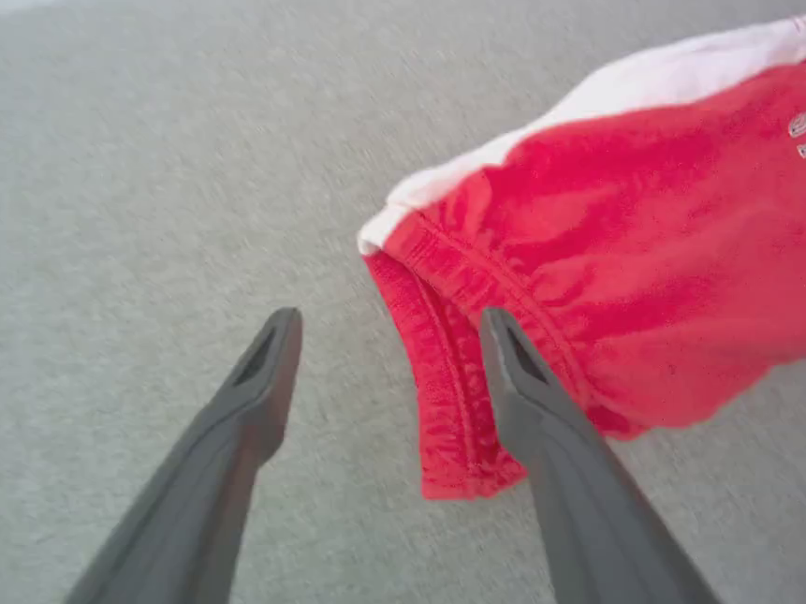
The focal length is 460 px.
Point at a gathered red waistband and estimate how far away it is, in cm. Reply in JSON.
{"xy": [448, 380], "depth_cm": 15.2}
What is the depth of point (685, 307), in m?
0.167
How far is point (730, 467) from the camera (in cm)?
16.6
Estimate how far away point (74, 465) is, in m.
0.152
